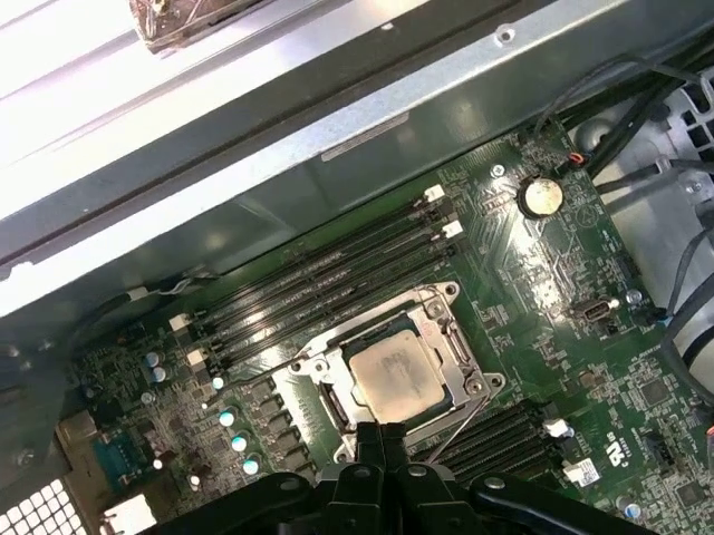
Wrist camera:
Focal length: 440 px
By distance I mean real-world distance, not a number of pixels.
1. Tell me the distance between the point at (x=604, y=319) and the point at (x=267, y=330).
Straight line: 7.2 in.
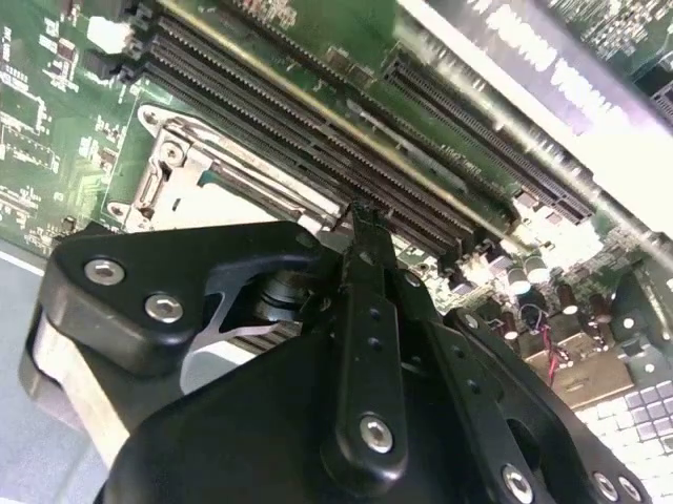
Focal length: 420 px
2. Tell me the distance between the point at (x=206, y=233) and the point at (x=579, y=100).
Straight line: 3.0 in.
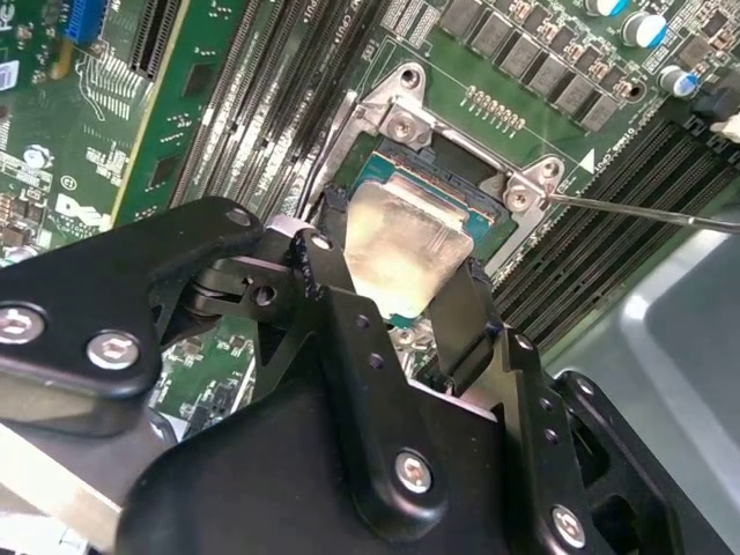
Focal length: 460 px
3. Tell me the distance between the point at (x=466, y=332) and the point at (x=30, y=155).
Straight line: 5.9 in.
